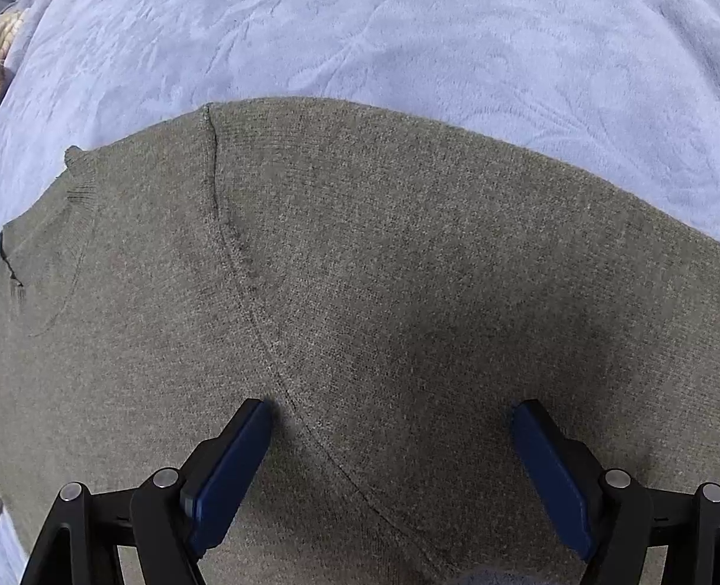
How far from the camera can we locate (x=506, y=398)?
0.315 feet

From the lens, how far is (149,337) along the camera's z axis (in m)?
0.121

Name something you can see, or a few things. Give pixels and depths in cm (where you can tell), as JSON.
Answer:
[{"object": "lavender plush blanket", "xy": [447, 20]}, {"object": "olive-brown knitted sweater", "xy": [388, 286], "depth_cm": 10.6}]

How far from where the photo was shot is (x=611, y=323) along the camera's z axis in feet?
0.293

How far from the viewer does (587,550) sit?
0.050m

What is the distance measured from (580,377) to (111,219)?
0.189 m

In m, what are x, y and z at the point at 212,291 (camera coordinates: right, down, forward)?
(-0.049, -0.001, 0.116)

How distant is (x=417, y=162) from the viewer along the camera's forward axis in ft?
0.348

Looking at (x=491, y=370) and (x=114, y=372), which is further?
(x=114, y=372)

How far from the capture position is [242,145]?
0.119 meters

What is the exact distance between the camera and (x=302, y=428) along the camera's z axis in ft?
0.346

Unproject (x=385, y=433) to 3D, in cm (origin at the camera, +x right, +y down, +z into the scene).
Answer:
(0.7, 4.1, 10.1)

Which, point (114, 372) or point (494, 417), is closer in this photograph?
point (494, 417)

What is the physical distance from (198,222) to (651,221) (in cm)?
15.3

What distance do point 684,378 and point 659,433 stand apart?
20 millimetres

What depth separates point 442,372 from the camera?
100 millimetres
